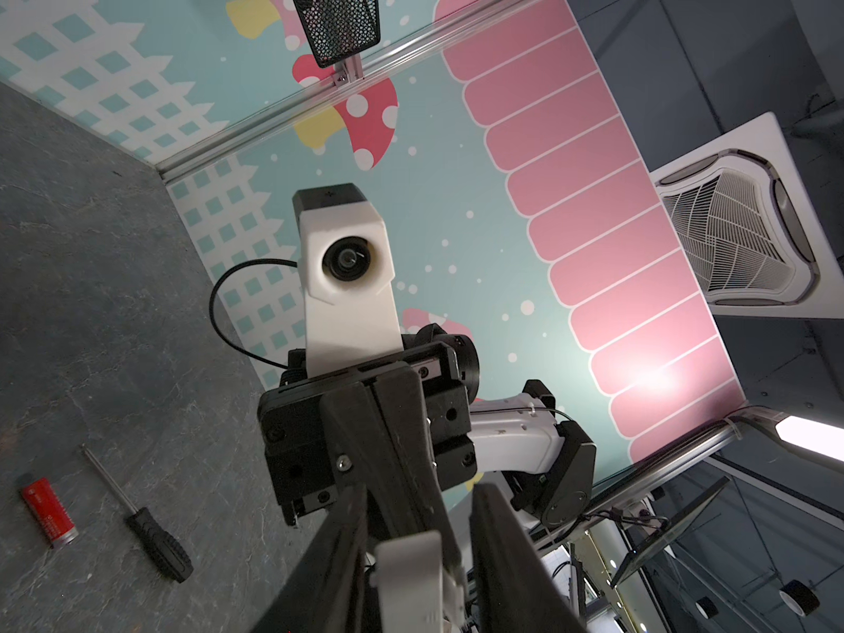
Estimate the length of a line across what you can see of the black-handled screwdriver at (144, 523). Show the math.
Real span ~ 14.4 cm
Opposite edges: (84, 444), (186, 579)
Span in the image = sqrt((186 - 84)**2 + (579 - 444)**2) = 169 px
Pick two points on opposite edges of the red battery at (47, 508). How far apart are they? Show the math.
Real span ~ 4.7 cm
Opposite edges: (32, 483), (67, 542)
Span in the image = sqrt((67 - 32)**2 + (542 - 483)**2) = 69 px
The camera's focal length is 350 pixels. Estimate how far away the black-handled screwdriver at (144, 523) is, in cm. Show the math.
Depth = focal length * real span / span in the image = 350 * 14.4 / 169 = 29.8 cm
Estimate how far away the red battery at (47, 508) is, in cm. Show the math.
Depth = focal length * real span / span in the image = 350 * 4.7 / 69 = 23.8 cm
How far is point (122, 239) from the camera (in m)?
0.482
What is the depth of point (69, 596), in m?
0.249
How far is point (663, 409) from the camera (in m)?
0.783
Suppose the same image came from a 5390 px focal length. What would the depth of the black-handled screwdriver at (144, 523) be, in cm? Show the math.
Depth = focal length * real span / span in the image = 5390 * 14.4 / 169 = 459.3 cm
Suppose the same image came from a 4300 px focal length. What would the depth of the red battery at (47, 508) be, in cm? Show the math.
Depth = focal length * real span / span in the image = 4300 * 4.7 / 69 = 292.9 cm
